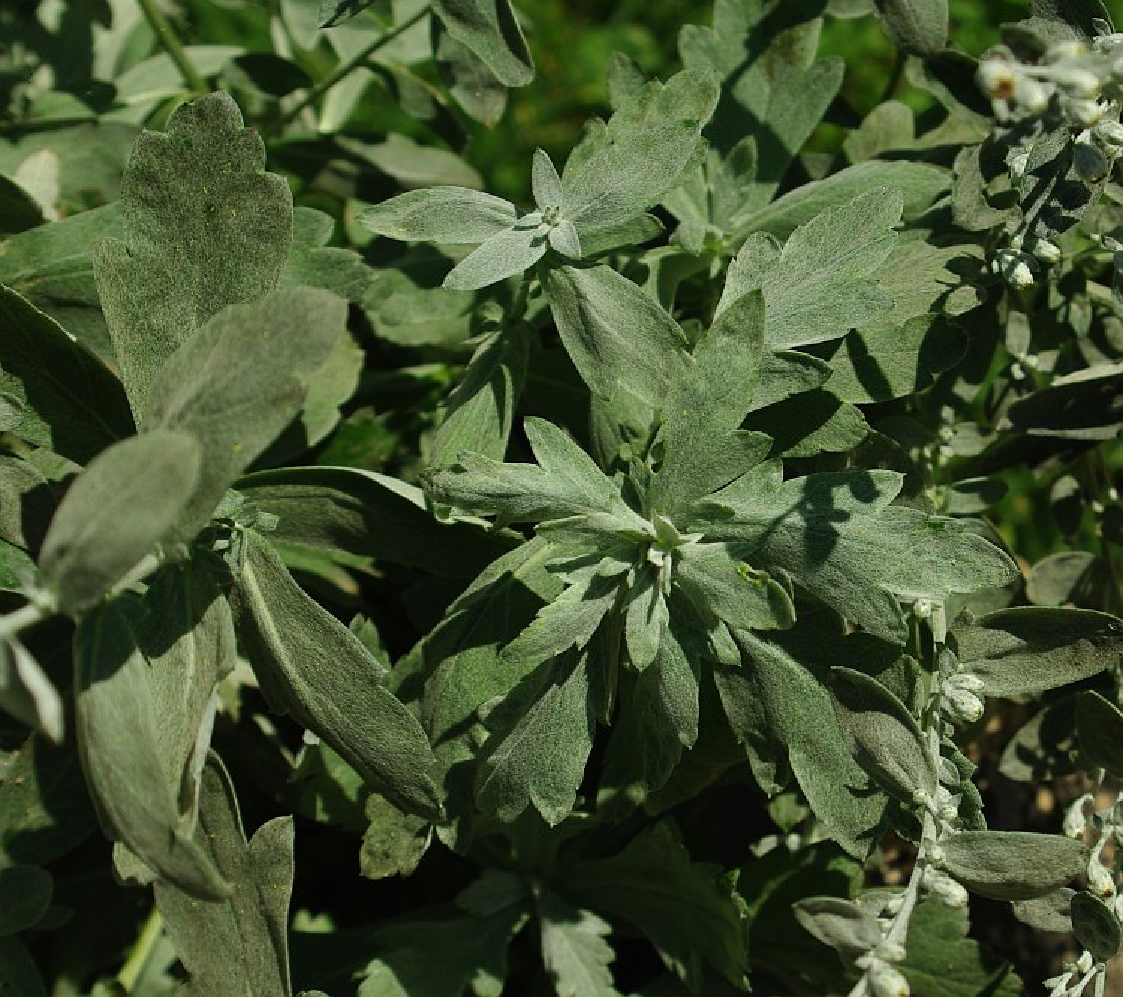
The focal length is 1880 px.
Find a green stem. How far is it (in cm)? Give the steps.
Location: (141, 951)
Endpoints: (125, 987), (159, 912)
Span in the image = √((159 - 125)² + (987 - 912)²) = 82 px
Actual span ≈ 2.0 cm
Distance from the camera = focal length × actual span / span in the image = 1880 × 2.0 / 82 = 45.9 cm
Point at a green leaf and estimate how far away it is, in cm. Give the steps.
Location: (190, 237)
Endpoints: (134, 410), (238, 111)
Span in the image = √((238 - 134)² + (410 - 111)²) = 317 px
Actual span ≈ 6.1 cm
Distance from the camera = focal length × actual span / span in the image = 1880 × 6.1 / 317 = 36.2 cm
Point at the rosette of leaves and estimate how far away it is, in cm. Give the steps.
Location: (673, 550)
Endpoints: (475, 792), (771, 442)
Span in the image = √((771 - 475)² + (792 - 442)²) = 458 px
Actual span ≈ 8.6 cm
Distance from the camera = focal length × actual span / span in the image = 1880 × 8.6 / 458 = 35.3 cm
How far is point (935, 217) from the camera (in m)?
0.40
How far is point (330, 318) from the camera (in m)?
0.32
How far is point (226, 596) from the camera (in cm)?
36.9
